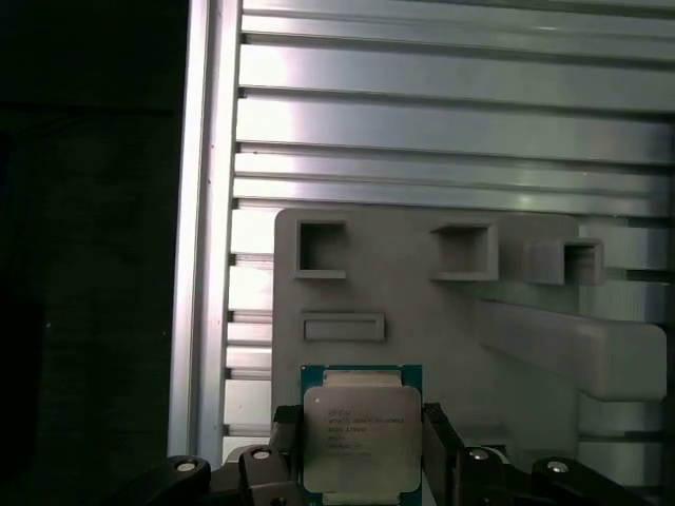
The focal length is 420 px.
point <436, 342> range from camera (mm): 293
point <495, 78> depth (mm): 306
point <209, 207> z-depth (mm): 296
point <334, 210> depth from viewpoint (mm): 297
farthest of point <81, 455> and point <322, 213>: point <81, 455>
